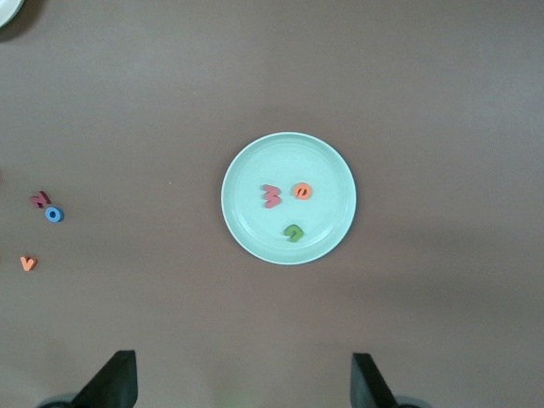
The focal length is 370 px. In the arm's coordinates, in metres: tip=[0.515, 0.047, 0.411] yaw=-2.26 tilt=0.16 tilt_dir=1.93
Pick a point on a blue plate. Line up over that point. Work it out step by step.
Blue plate: at (282, 160)
Going straight down, the gripper lands at: (282, 200)
Error right in the image ≈ 0.000 m
Error up in the image ≈ 0.061 m
Image right, in the arm's axes = (cos(yaw), sin(yaw)) = (cos(-2.26), sin(-2.26)) = (-0.636, -0.772)
Image up, in the arm's axes = (-sin(yaw), cos(yaw)) = (0.772, -0.636)
Move = error right × image right + error up × image up = 0.000 × (-0.636, -0.772) + 0.061 × (0.772, -0.636) = (0.047, -0.039) m
Goal = tip + move = (0.515, 0.047) + (0.047, -0.039) = (0.562, 0.008) m
Length of the move = √(0.047² + (-0.039)²) = 0.061 m
Lined up before moving (within 0.02 m)? 0.061 ≥ 0.02, so no
